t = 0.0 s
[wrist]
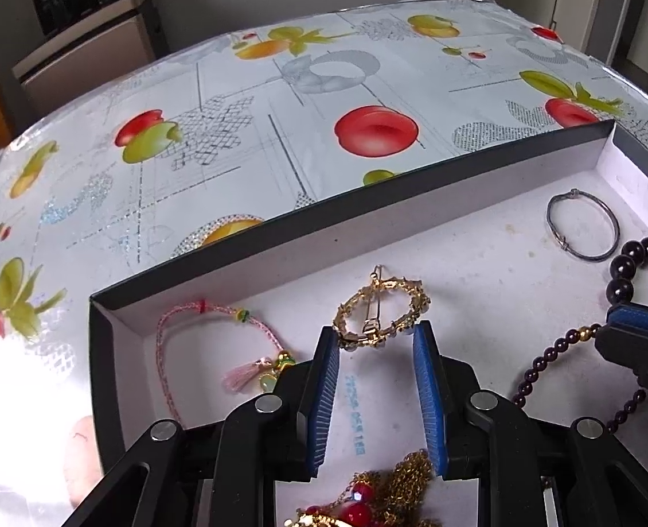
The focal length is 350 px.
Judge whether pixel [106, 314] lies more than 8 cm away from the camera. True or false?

true

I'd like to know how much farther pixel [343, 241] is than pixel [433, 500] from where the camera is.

4.9 cm

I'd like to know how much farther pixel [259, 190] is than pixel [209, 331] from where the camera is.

5.1 cm

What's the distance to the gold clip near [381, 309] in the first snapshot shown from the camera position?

14.6 cm

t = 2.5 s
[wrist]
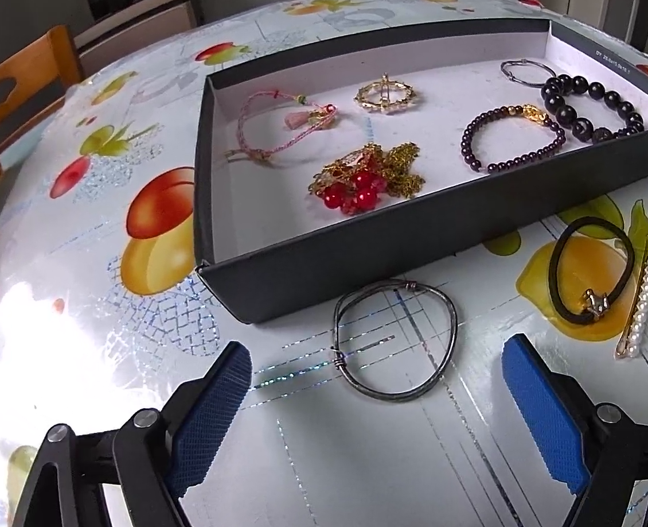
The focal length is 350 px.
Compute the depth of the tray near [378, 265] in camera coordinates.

12.7 cm

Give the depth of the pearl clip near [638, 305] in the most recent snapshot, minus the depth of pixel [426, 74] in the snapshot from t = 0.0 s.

-15.7 cm

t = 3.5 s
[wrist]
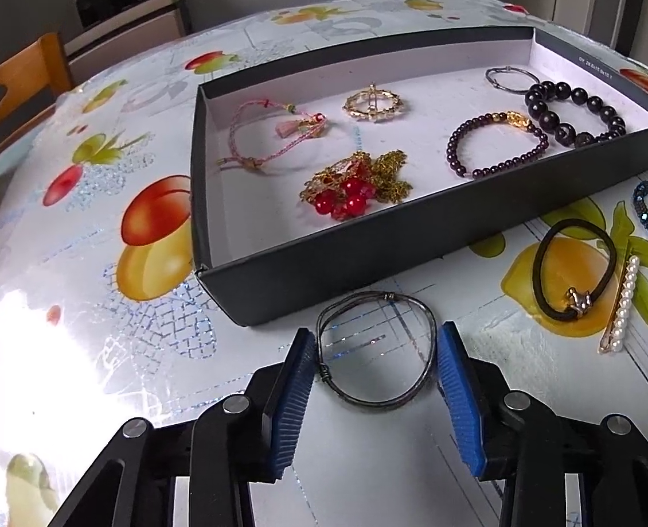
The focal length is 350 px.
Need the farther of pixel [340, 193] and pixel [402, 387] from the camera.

pixel [340, 193]

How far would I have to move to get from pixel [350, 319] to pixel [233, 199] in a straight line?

9.7 cm

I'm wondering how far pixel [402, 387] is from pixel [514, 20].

51.0 cm

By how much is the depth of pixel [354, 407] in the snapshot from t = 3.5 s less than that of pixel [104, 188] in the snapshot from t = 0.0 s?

11.6 cm

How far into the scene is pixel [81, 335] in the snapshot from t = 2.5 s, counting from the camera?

15.2 cm

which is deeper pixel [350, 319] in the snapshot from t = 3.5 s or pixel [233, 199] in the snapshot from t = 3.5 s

pixel [233, 199] in the snapshot from t = 3.5 s

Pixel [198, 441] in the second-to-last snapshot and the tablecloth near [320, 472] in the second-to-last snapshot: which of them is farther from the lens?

the tablecloth near [320, 472] in the second-to-last snapshot

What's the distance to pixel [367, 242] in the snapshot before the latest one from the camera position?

11.5 cm

